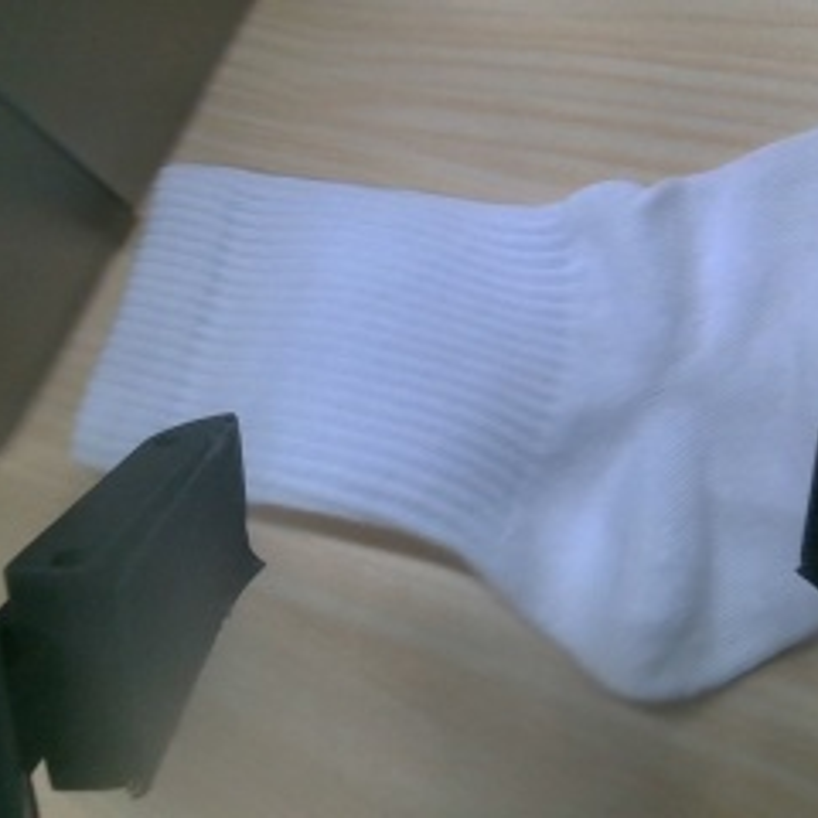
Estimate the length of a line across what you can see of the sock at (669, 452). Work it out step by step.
Physical span ≈ 9.7 cm
Edges: (620, 185), (712, 688)
Span in the image = √((712 − 620)² + (688 − 185)²) = 511 px
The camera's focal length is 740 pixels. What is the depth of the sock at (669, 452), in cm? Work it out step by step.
Distance from the camera = focal length × physical span / span in the image = 740 × 9.7 / 511 = 14.0 cm
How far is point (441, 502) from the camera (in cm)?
14.2
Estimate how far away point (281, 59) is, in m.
0.18
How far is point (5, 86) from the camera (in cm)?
13.2
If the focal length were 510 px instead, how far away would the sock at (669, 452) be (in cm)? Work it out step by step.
Distance from the camera = focal length × physical span / span in the image = 510 × 9.7 / 511 = 9.7 cm
